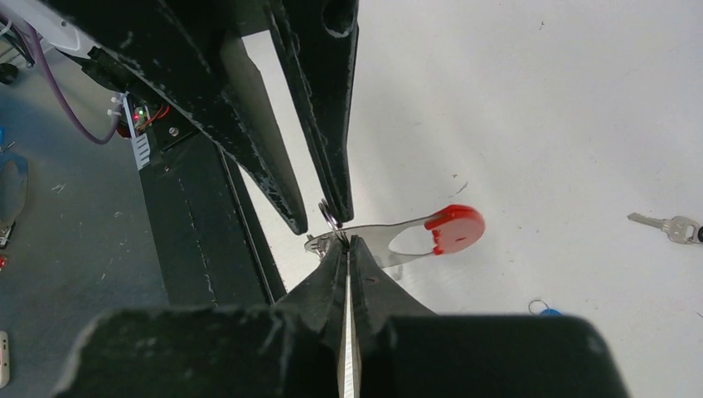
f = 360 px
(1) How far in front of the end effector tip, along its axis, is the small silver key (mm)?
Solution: About 109 millimeters along the axis.
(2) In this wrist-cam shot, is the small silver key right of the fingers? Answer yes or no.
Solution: yes
